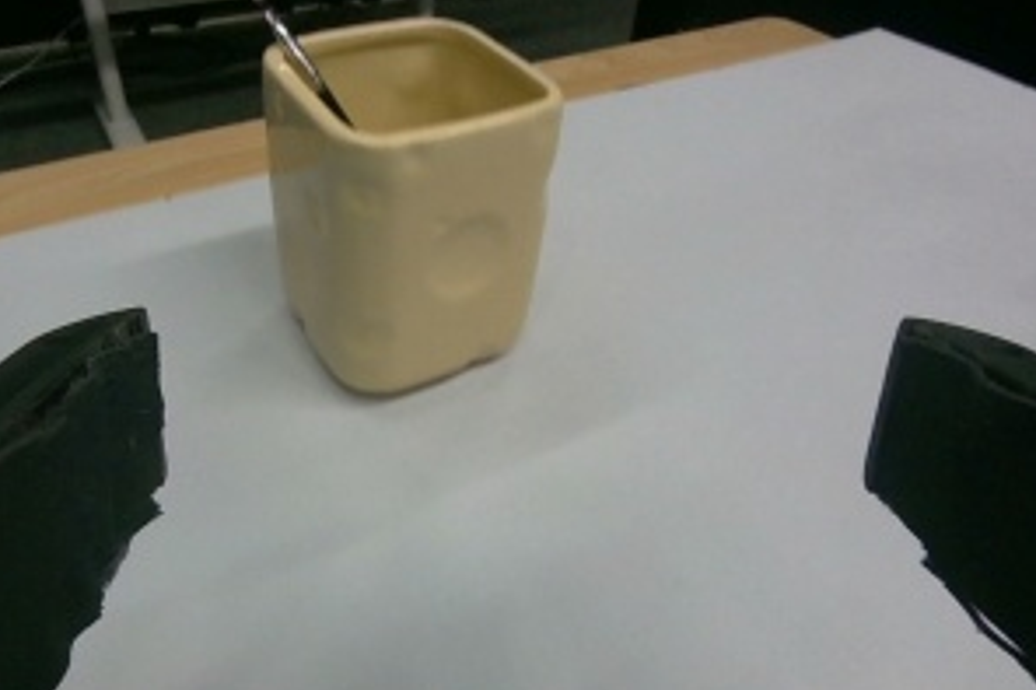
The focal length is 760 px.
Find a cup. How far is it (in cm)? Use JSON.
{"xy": [411, 187], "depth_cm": 22.4}
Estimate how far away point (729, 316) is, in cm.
34.0
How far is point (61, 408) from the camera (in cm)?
7.1
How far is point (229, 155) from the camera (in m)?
0.458
